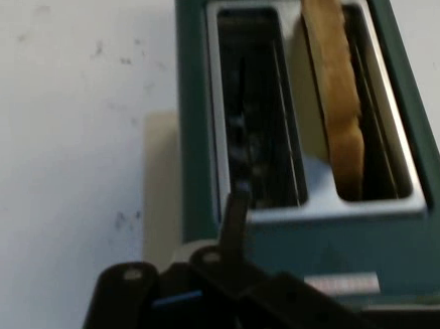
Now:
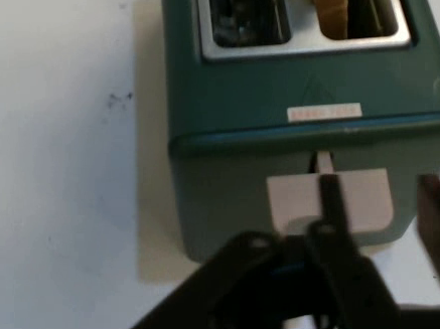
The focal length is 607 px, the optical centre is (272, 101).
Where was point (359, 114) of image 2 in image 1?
[377, 286]
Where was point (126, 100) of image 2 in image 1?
[134, 219]
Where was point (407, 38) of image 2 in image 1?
[422, 204]
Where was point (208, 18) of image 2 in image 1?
[227, 178]
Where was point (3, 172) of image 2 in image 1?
[9, 298]
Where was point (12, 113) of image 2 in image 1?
[21, 233]
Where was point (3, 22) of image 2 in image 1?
[16, 136]
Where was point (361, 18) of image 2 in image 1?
[375, 168]
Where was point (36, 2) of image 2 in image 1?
[50, 116]
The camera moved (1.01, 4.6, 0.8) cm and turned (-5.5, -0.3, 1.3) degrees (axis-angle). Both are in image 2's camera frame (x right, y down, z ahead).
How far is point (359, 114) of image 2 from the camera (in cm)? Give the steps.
Same point in image 1: (377, 286)
Lens distortion: small
Corrected for the turn = (377, 286) rotated by (5.5, 0.3, -1.3) degrees = (381, 222)
Disparity in y = 222 - 114 = 108 px
Pixels from centre = 222 - 101 = 121 px
Depth = (focal length · move down - pixels from centre · move ahead) / disparity = (607 · 4.6 - 121 · 0.8) / 108 = (2792.2 - 96.8) / 108 = 2695.4 / 108 = 25.0 cm
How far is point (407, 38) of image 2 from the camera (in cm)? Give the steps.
Same point in image 1: (422, 204)
Lens distortion: small
Corrected for the turn = (422, 204) rotated by (5.5, 0.3, -1.3) degrees = (425, 142)
Disparity in y = 142 - 38 = 104 px
Pixels from centre = 142 - 101 = 41 px
Depth = (focal length · move down - pixels from centre · move ahead) / disparity = (607 · 4.6 - 41 · 0.8) / 104 = (2792.2 - 32.8) / 104 = 2759.4 / 104 = 26.5 cm
